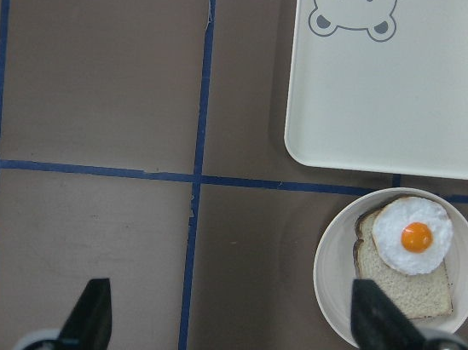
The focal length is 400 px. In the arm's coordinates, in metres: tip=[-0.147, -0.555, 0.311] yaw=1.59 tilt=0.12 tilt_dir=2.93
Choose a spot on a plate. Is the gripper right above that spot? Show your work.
Plate: pixel (334, 271)
Where the gripper would land: (203, 196)
Offset right in the image ≈ 0.156 m
Offset up in the image ≈ -0.093 m
Image right, in the arm's axes = (cos(yaw), sin(yaw)) = (cos(1.59), sin(1.59)) = (-0.019, 1.000)
Image up, in the arm's axes = (-sin(yaw), cos(yaw)) = (-1.000, -0.019)
Move = offset right × image right + offset up × image up = 0.156 × (-0.019, 1.000) + (-0.093) × (-1.000, -0.019) = (0.090, 0.158) m
New position = tip + move = (-0.147, -0.555) + (0.090, 0.158) = (-0.057, -0.397) m
Distance to move = √(0.090² + 0.158²) = 0.182 m
Lined up (within 0.02 m)? 0.182 ≥ 0.02, so no
